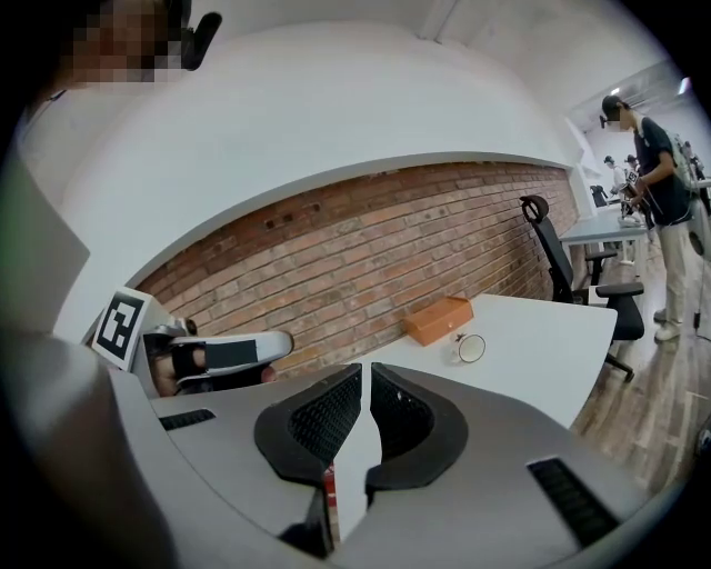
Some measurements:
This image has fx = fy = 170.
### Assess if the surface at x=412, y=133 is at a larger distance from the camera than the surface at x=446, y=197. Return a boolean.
False

